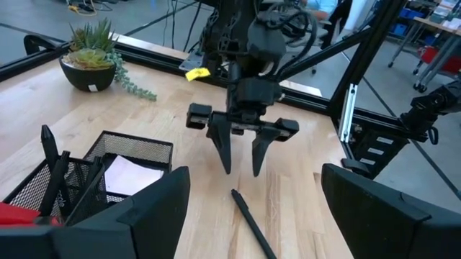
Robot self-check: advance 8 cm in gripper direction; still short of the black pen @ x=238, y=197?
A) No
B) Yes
B
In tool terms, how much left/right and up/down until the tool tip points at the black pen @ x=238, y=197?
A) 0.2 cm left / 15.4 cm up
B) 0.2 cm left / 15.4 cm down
B
